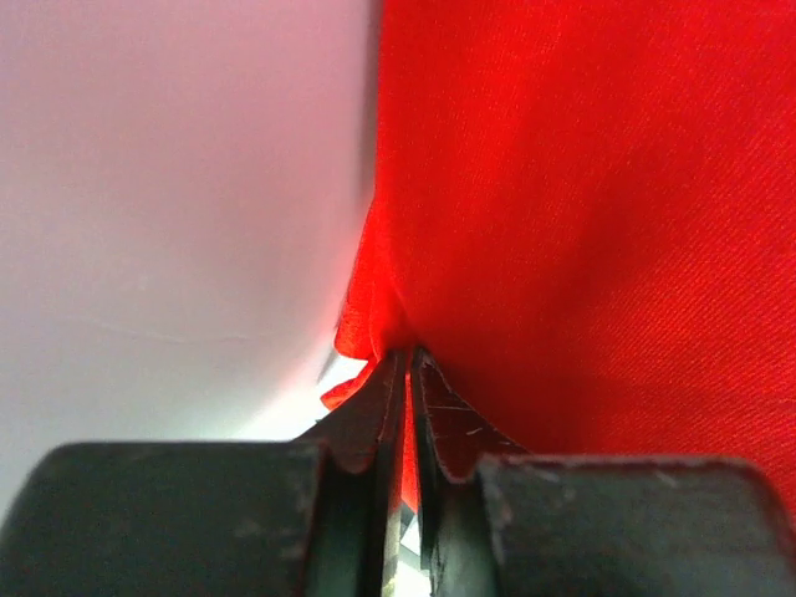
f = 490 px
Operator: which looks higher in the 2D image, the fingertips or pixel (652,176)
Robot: In the 2D image, pixel (652,176) appears higher than the fingertips.
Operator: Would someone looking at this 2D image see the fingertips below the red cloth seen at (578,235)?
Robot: Yes.
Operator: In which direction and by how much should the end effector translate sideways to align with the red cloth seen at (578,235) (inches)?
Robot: My estimate is 1.5 inches to the right.
